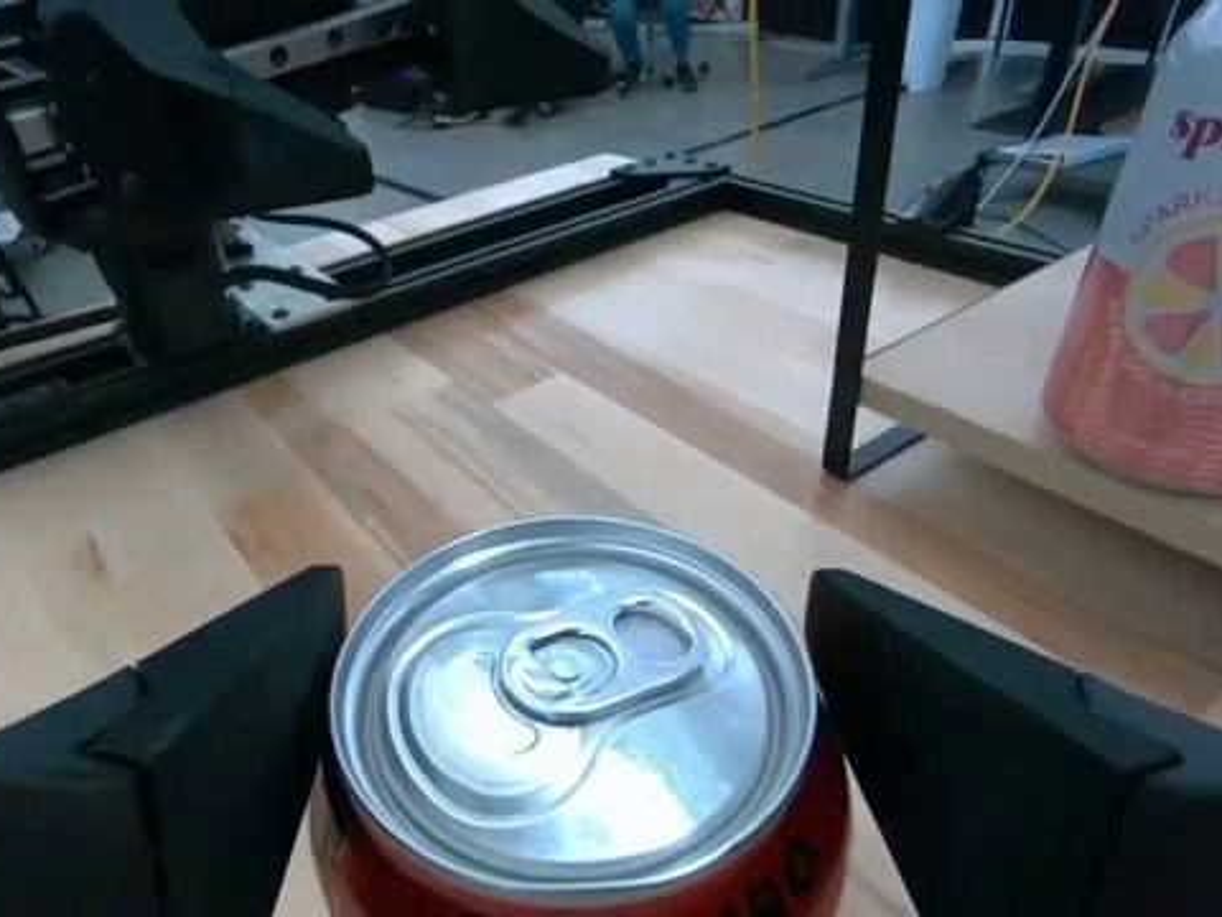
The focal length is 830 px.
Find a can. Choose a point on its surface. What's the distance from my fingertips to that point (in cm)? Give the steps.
Where the fingertips would meet: pixel (583, 604), depth ≈ 10.9 cm
Can: pixel (586, 765), depth ≈ 8.2 cm
Ahead = object depth - fingertip depth = 8.2 - 10.9 = -2.7 cm
Right of the fingertips ≈ -0.2 cm
Down from the fingertips ≈ 1.1 cm
Straight-line distance = sqrt(ahead^2 + right^2 + down^2) = sqrt((-2.7)^2 + (-0.2)^2 + 1.1^2) = 2.9 cm
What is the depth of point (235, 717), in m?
0.073
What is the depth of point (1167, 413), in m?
0.208
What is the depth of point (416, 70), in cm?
26.1
